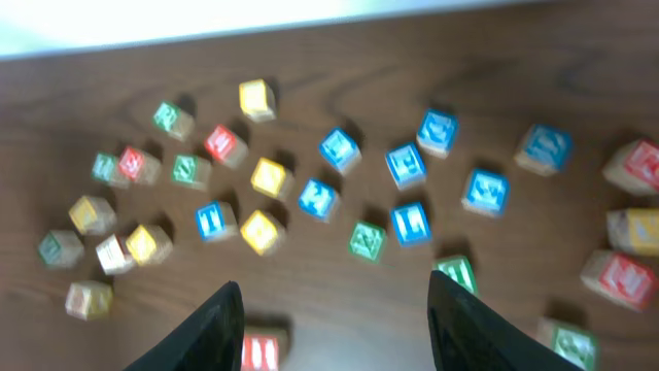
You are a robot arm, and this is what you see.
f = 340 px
Is the green block at (x=369, y=236) too broad to fit between fingers with a 57 mm opening?
=> No.
The spot occupied by the cube at (x=340, y=149) is where the green block at (x=369, y=236) needs to end up; what move in the camera's left/right, up/down and forward/back directions gets it there? Use mm. No need to be exact.
=> 27 mm left, 84 mm up and 20 mm forward.
